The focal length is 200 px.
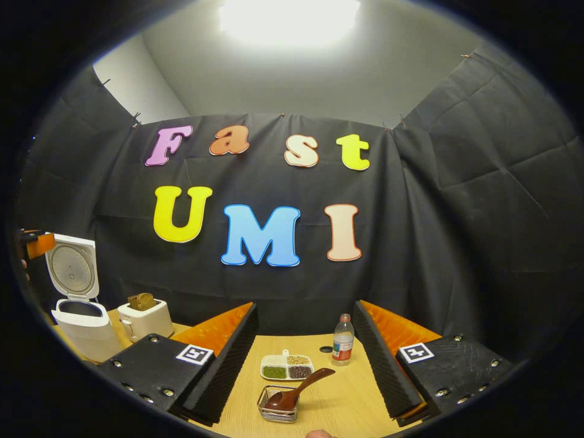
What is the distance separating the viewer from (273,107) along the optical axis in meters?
2.574

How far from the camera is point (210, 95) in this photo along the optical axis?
2274mm

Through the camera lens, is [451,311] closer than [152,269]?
Yes

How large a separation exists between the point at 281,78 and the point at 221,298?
2.783 meters

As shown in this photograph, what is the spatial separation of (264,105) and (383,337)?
10.703 ft

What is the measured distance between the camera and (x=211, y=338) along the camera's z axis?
0.286 ft

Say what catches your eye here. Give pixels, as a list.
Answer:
- brown wooden spoon (298, 388)
- pale wooden table (340, 407)
- small wire chopstick holder (277, 413)

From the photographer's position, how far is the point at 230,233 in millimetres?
898

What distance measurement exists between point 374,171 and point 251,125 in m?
0.843

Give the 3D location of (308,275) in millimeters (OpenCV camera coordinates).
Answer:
(75, 300, 868)

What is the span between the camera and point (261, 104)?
2.520 metres

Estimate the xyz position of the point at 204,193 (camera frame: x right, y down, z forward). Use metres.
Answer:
(-0.456, -0.149, 0.936)

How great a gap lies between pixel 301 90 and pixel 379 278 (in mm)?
2718

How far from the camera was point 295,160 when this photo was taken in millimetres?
1060

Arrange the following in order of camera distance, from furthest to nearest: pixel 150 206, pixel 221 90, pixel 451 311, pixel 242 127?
pixel 221 90 > pixel 242 127 > pixel 150 206 > pixel 451 311

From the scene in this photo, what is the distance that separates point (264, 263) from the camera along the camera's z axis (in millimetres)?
876

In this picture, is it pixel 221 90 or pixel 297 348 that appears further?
pixel 221 90

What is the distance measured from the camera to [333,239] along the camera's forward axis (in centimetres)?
92.0
